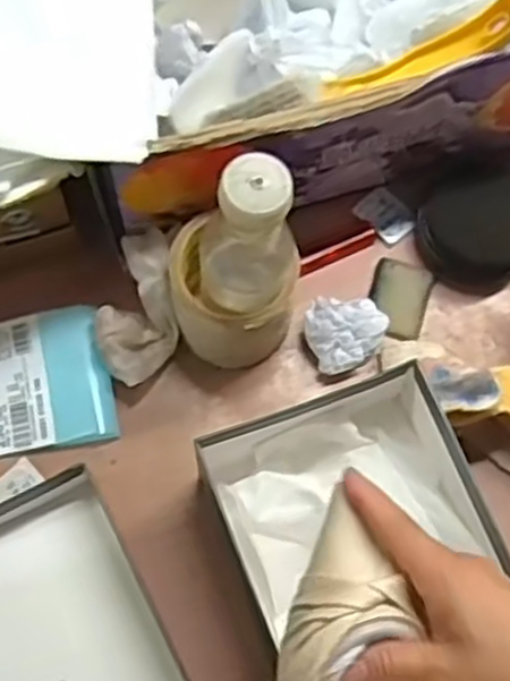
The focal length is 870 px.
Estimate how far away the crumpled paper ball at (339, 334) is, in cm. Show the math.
Edge pixels: (301, 334), (386, 334)
Physical size ~ 6.3 cm
Size in pixels = 386 - 301 = 85 px
Depth = focal length * physical size / size in pixels = 870 * 6.3 / 85 = 64.5 cm
